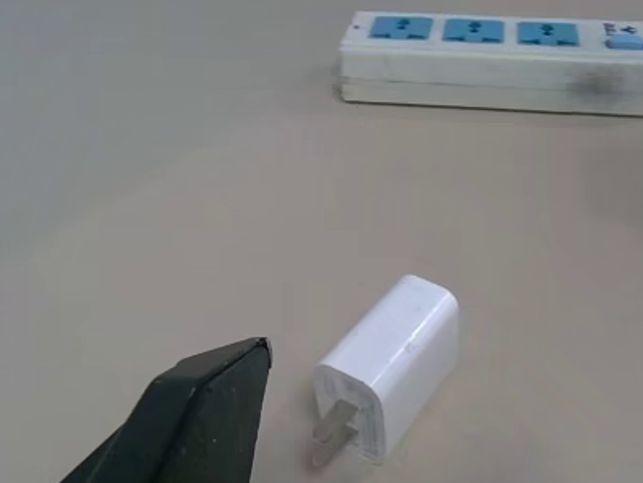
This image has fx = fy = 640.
the white charger @ column 386, row 370 major axis length - 2.6 in.
camera range to the blue switch @ column 619, row 41 - 13.1 in.
